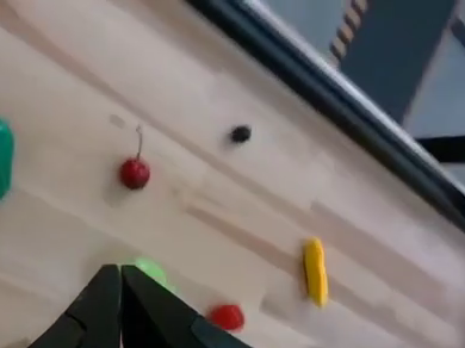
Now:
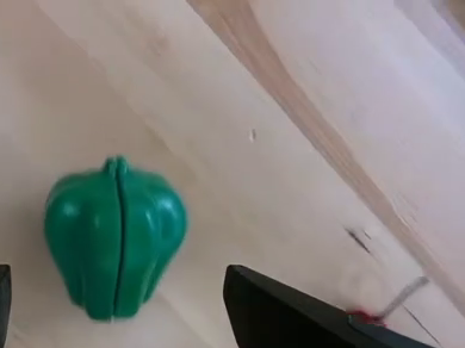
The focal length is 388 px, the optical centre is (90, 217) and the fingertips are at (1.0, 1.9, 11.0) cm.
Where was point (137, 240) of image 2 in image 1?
out of view
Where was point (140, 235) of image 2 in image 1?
out of view
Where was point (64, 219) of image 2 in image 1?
out of view
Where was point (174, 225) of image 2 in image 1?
[5, 135]
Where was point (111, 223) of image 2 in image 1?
out of view
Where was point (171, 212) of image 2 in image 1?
[1, 129]
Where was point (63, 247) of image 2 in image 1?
out of view
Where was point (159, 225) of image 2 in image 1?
out of view
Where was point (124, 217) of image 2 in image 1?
out of view
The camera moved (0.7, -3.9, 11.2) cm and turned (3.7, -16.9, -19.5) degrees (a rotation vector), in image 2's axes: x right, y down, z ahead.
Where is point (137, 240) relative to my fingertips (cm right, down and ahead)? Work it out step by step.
Same point in image 1: out of view, so can't triangulate
Depth by eye ~ 12.2 cm
Right of the camera = (x - centre x) * depth / focal length = (137 - 90) * 12.2 / 388 = 1.5 cm
Down from the camera = (y - centre y) * depth / focal length = (240 - 217) * 12.2 / 388 = 0.7 cm
Offset = (right, down, depth) - fingertips = (1.5, 0.7, 12.2) - (1.0, 1.9, 11.0) = (0.5, -1.2, 1.2) cm
Between the fingers? no
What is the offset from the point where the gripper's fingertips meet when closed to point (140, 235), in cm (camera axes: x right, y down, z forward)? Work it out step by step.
Same point in image 1: out of view, so can't triangulate
Depth by eye ~ 12.2 cm
Right of the camera = (x - centre x) * depth / focal length = (140 - 90) * 12.2 / 388 = 1.6 cm
Down from the camera = (y - centre y) * depth / focal length = (235 - 217) * 12.2 / 388 = 0.6 cm
Offset = (right, down, depth) - fingertips = (1.6, 0.6, 12.2) - (1.0, 1.9, 11.0) = (0.6, -1.3, 1.2) cm
Between the fingers? no
